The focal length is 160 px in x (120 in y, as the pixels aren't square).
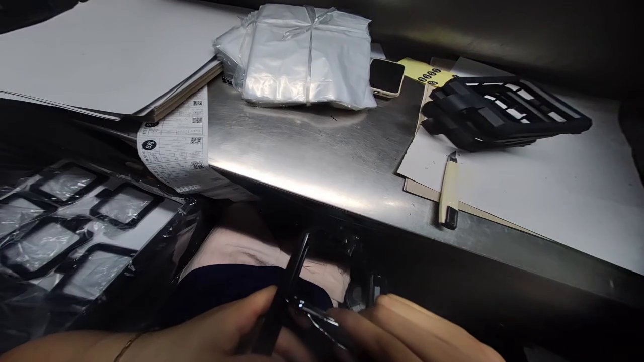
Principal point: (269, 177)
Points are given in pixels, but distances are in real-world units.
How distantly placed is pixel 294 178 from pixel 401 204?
0.465ft

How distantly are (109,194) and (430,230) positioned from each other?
0.700 m

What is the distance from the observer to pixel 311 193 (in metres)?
0.201

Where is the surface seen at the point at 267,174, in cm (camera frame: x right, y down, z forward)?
(-0.2, -0.6, 20.9)

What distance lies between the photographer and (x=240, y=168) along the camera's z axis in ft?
0.692

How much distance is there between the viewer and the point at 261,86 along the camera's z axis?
25.2 cm

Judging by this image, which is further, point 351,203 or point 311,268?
point 311,268

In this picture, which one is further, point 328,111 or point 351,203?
point 328,111

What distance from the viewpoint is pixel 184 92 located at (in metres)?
0.240

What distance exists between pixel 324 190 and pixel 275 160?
83mm

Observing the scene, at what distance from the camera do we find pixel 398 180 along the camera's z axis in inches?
8.48

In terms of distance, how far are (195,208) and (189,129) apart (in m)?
0.204

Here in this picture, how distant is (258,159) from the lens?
220 millimetres

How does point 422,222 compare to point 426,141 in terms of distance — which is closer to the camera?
point 422,222

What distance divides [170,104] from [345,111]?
0.282 m

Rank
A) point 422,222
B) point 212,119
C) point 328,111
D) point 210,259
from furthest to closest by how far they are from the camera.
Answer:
point 210,259, point 328,111, point 212,119, point 422,222

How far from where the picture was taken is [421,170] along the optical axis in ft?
0.732

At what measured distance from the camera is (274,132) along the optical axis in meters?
0.243

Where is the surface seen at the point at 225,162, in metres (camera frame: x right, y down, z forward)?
(-0.059, -0.026, 0.213)

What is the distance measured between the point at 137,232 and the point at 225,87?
51.0 centimetres

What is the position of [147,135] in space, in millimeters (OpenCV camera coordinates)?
(-168, -76, 219)

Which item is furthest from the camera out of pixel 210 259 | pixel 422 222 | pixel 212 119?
pixel 210 259

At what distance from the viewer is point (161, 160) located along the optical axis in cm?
21.7
